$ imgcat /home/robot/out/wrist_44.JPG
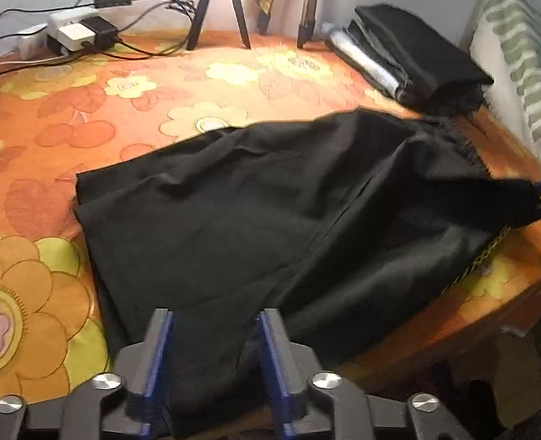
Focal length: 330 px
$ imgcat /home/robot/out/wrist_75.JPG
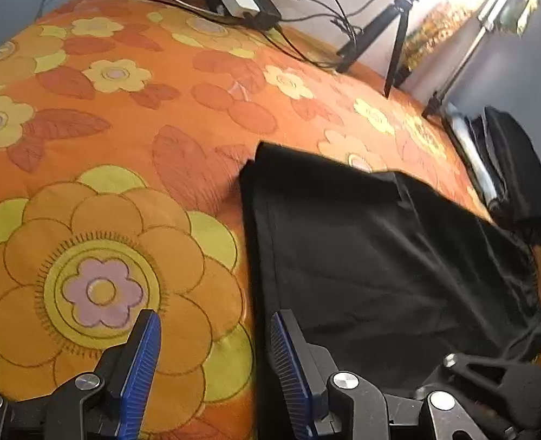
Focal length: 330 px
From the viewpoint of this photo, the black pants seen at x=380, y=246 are 26.9 cm away.
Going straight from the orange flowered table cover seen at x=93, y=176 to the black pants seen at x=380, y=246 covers 22.6 cm.
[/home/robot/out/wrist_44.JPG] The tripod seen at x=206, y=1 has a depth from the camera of 45.2 cm.
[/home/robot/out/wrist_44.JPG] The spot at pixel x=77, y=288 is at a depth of 18.2 cm.
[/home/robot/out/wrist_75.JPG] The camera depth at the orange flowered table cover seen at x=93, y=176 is 19.2 cm.
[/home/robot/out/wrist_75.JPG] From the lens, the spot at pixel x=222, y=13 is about 45.5 cm away.
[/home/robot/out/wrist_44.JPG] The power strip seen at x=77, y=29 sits 41.2 cm from the camera.
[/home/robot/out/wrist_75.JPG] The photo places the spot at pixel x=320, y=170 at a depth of 25.9 cm.
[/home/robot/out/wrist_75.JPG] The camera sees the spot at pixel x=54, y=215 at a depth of 16.4 cm.
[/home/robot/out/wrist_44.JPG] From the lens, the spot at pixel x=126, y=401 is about 6.6 cm away.
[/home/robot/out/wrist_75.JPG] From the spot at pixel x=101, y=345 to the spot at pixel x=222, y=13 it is 50.4 cm.
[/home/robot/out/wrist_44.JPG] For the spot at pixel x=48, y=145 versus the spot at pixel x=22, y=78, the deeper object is the spot at pixel x=22, y=78.
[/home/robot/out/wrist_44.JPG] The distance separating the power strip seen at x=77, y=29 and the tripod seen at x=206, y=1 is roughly 21.7 cm.
